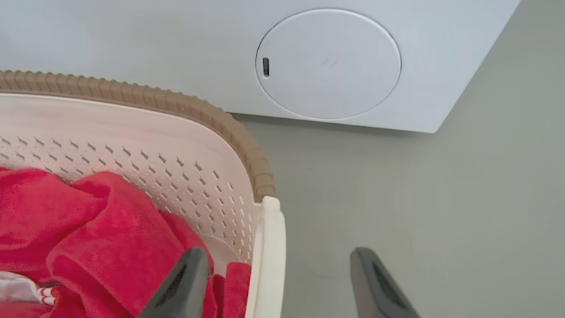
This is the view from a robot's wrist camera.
Which is the more distant of the surface at x=482, y=195 and the surface at x=57, y=245?
Answer: the surface at x=482, y=195
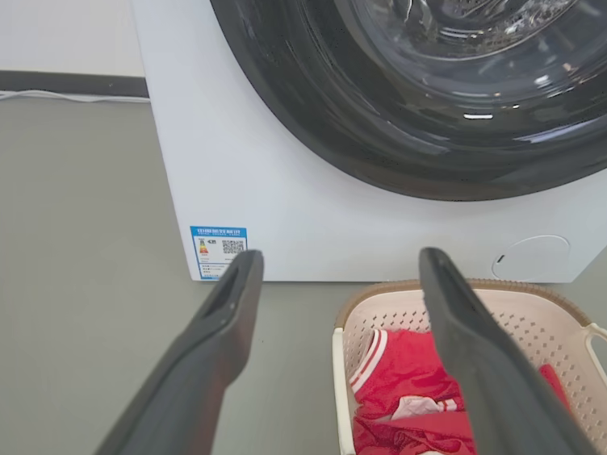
Which is the more distant of the surface at x=269, y=395 and the surface at x=316, y=77?
Answer: the surface at x=269, y=395
